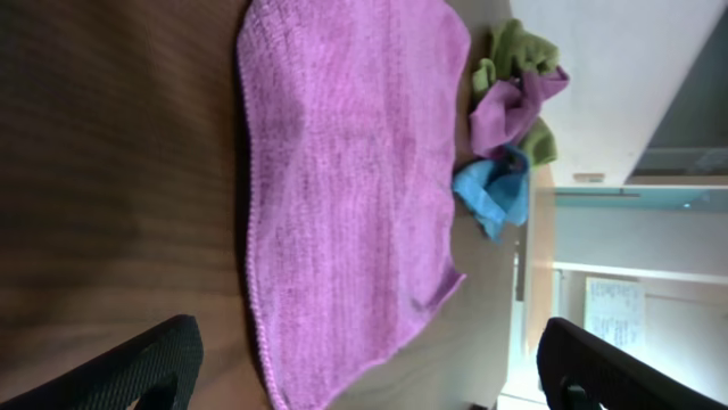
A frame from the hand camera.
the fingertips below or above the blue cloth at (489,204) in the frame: below
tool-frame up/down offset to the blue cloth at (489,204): down 4.8 in
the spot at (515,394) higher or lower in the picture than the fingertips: lower
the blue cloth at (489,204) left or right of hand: right
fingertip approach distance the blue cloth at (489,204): 12.9 in
